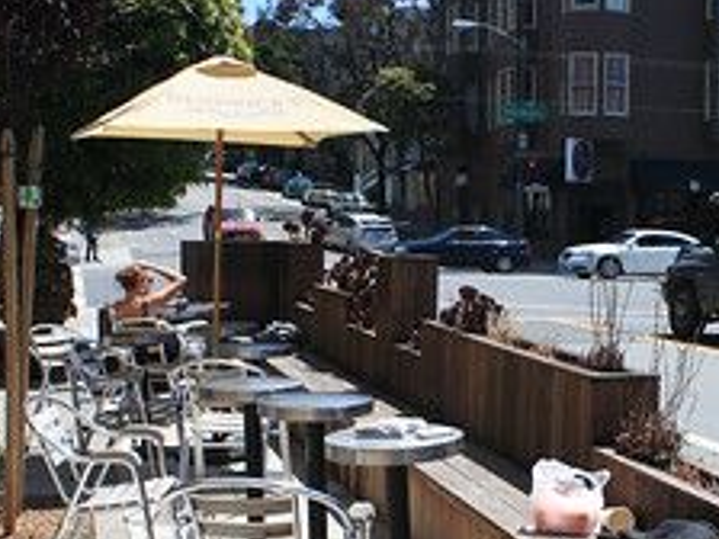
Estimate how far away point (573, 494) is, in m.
6.223
